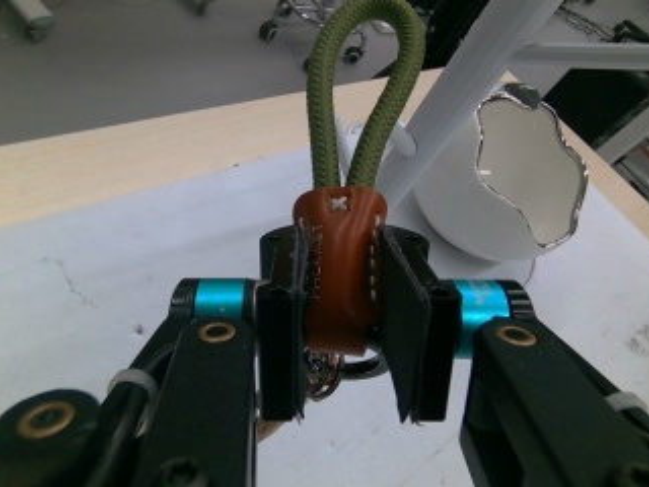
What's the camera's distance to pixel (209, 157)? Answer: Approximately 14.1 in.
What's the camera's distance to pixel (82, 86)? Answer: Approximately 45.5 in.
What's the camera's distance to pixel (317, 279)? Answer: Approximately 3.9 in.
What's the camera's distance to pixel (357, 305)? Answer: Approximately 3.9 in.
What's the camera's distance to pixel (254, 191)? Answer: Approximately 13.0 in.
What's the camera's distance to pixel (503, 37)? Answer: Approximately 6.1 in.
